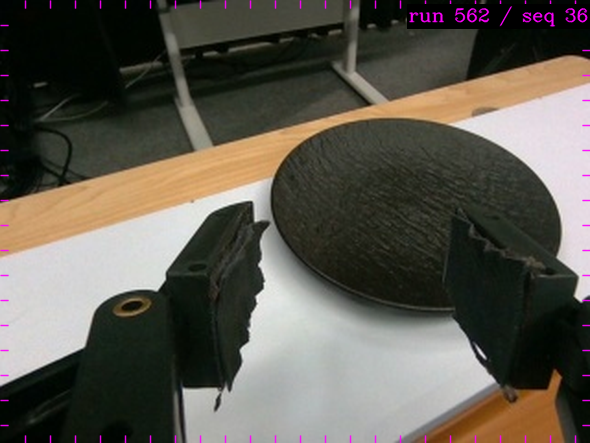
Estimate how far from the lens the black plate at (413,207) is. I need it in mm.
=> 303 mm
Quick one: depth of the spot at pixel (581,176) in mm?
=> 340 mm
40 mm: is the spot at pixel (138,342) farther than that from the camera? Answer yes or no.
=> yes
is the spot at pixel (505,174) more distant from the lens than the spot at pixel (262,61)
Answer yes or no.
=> no
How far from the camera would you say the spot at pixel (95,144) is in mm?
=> 1589 mm
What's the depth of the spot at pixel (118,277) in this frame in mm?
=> 279 mm
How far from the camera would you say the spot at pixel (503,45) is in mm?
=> 1329 mm
